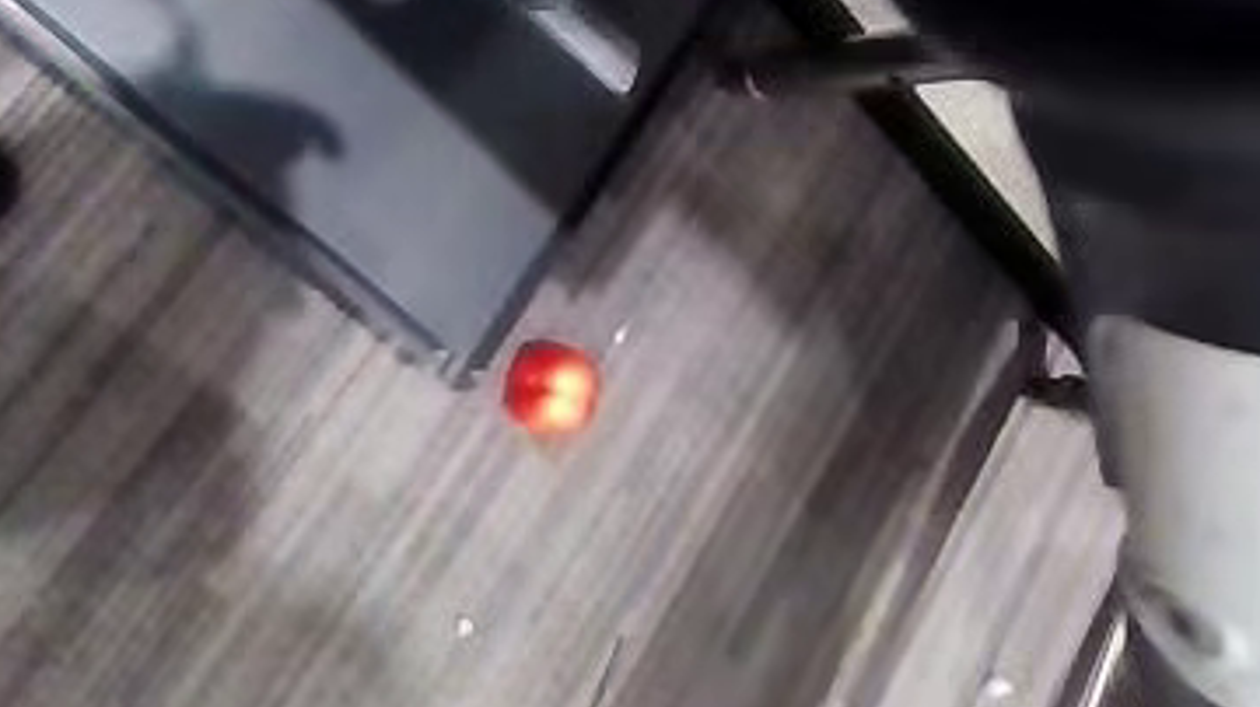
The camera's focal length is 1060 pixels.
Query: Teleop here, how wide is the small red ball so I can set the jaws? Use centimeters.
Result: around 6.1 cm
